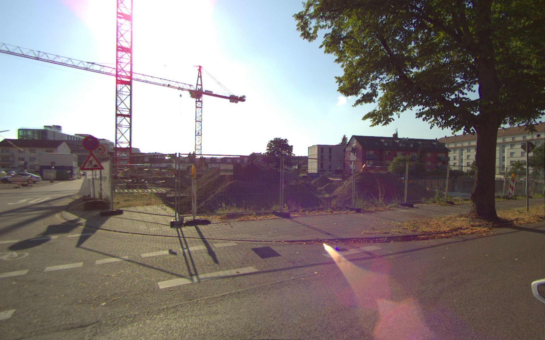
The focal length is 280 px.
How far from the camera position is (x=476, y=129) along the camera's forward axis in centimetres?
944

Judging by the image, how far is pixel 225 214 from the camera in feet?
29.9

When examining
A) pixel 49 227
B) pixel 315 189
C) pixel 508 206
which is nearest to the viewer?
pixel 49 227

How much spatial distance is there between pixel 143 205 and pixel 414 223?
405 inches

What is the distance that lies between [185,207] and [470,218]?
12.6 meters

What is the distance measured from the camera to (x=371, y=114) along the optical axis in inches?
566

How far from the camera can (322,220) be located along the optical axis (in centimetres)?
870

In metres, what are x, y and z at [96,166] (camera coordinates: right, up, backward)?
(-7.41, 0.23, -11.63)

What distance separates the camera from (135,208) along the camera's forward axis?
10.8 metres

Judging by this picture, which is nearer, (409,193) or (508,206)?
(508,206)

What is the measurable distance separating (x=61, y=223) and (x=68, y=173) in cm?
6829

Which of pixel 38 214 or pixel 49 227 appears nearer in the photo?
pixel 49 227

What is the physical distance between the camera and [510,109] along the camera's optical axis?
9080 mm

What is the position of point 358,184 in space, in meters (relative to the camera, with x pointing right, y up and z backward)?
(7.73, -1.10, -25.63)

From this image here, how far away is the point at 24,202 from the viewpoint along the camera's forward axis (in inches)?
532

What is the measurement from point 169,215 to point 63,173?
2660 inches

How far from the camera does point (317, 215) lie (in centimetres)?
966

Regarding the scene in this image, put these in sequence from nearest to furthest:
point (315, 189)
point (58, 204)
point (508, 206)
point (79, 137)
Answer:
point (79, 137), point (58, 204), point (508, 206), point (315, 189)

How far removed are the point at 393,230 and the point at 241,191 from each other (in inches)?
343

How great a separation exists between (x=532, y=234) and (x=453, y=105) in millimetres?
4835

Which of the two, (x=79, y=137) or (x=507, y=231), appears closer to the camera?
(x=507, y=231)

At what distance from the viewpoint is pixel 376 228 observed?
24.5ft

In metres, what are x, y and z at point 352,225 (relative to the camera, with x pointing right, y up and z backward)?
(2.21, -1.45, -7.90)
